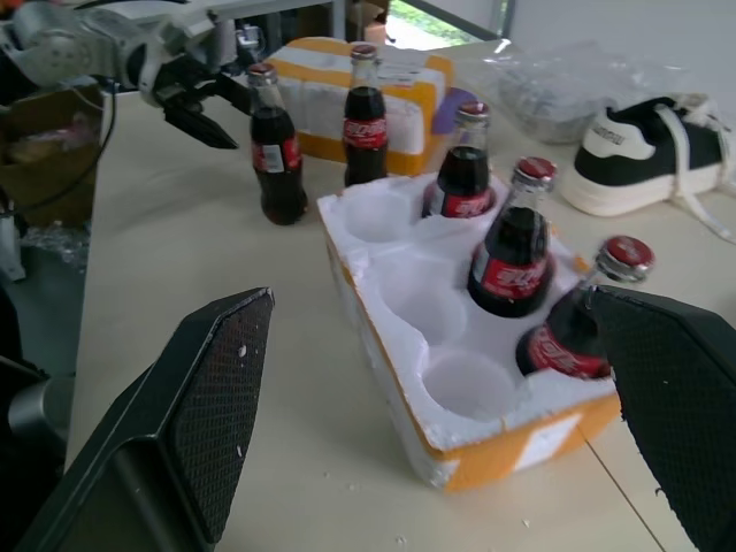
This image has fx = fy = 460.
| the surface at column 47, row 25 camera depth | 16.7 inches |
| the surface at column 399, row 51 depth value | 26.1 inches |
| the surface at column 489, row 447 distance from lens | 10.5 inches |
| distance camera to the surface at column 225, row 427 | 2.9 inches |
